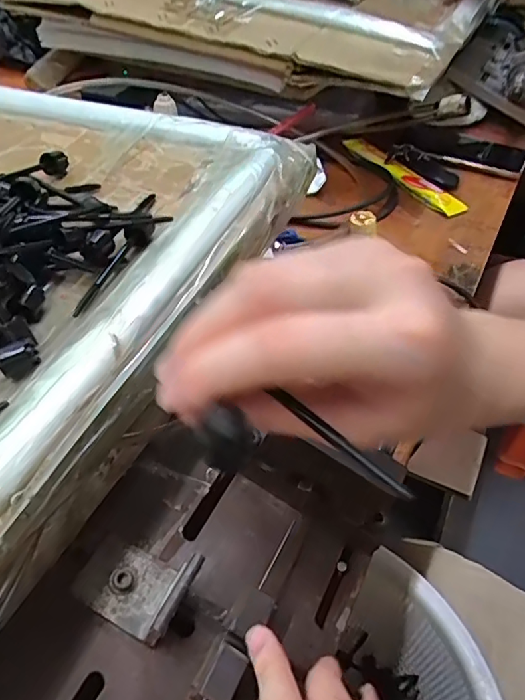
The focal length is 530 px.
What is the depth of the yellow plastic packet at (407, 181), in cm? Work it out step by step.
Opposite edges: (343, 141), (461, 214)
Physical size ≈ 17.3 cm
Size in the image = √((461 - 343)² + (214 - 141)²) = 139 px
Depth = focal length × physical size / size in the image = 530 × 17.3 / 139 = 66.0 cm
